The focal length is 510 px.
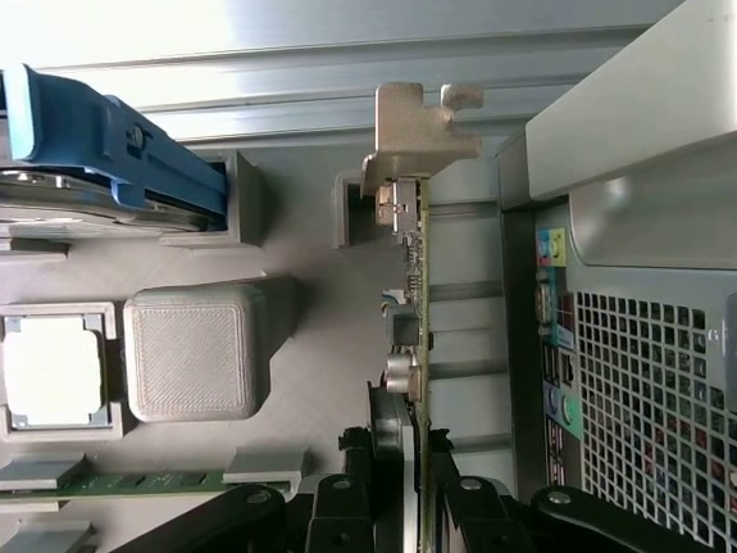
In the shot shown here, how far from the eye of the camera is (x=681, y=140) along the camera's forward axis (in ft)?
0.344

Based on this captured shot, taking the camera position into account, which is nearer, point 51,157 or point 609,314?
point 51,157

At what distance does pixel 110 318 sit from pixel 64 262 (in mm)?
39

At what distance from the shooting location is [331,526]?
0.085m

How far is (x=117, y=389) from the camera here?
9.47 inches

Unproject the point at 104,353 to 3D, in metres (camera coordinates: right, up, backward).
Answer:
(-0.124, -0.036, -0.233)

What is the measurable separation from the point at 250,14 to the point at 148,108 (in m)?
0.068

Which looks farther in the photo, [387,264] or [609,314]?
[387,264]

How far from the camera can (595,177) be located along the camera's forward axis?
14.5 centimetres

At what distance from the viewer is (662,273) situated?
140 mm

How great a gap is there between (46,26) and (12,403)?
18.2 centimetres

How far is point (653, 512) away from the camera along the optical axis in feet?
0.497

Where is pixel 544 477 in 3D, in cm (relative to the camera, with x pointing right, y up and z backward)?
(8.5, -9.7, -23.8)

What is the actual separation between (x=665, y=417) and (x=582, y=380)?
2.15 inches

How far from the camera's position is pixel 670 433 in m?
0.139

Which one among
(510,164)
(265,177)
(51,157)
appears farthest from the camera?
(265,177)

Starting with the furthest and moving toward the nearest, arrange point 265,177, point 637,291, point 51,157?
point 265,177 > point 637,291 > point 51,157

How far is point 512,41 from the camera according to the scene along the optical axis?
251mm

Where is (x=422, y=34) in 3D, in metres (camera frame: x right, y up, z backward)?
(0.026, 0.118, -0.250)

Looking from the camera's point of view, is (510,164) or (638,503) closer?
(638,503)

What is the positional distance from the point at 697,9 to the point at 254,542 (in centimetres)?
13.2

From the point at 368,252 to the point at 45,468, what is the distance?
0.184 meters

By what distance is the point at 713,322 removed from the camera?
12.0 cm
